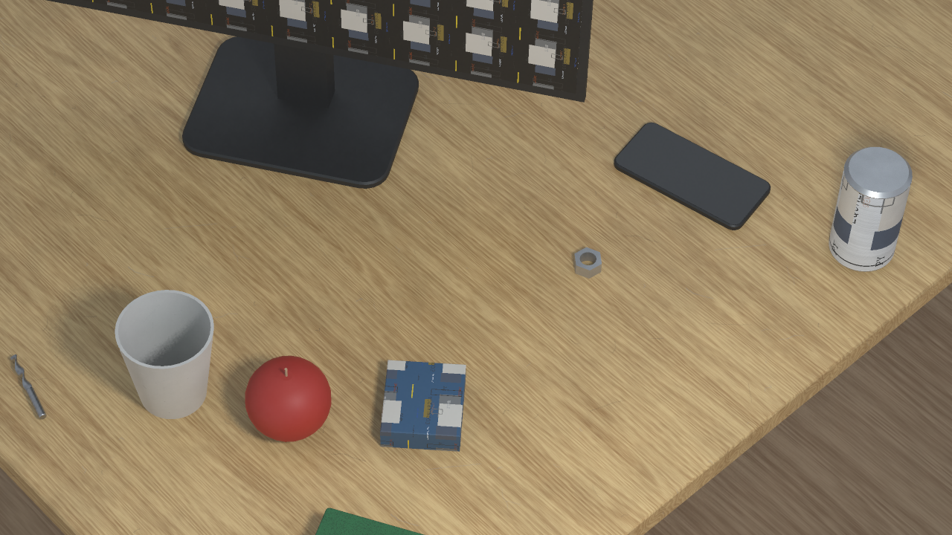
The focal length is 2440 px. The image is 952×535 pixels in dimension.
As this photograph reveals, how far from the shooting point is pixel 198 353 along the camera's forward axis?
222.8cm

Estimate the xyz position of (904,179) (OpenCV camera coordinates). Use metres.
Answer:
(0.412, -0.085, 2.343)

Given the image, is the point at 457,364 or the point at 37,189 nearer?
the point at 457,364

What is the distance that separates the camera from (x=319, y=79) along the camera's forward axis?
2.505 meters

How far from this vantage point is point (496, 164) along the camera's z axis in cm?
250.7

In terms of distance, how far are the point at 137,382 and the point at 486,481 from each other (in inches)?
13.27

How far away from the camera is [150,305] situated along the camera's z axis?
2278 millimetres

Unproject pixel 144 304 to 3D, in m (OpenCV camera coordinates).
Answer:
(-0.309, 0.034, 2.273)

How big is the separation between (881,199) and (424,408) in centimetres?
48.2

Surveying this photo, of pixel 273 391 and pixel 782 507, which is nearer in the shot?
pixel 273 391

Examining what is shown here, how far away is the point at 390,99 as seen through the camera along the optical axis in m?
2.547

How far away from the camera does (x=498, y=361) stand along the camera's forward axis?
2.352 meters

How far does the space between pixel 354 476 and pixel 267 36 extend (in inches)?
18.86

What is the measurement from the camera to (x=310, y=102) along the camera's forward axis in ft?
8.324

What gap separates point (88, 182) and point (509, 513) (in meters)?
0.581

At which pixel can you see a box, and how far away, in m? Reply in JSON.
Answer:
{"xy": [423, 406], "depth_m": 2.286}

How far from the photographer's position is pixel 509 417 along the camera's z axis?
2.312 m

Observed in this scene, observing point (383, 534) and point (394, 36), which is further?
point (394, 36)
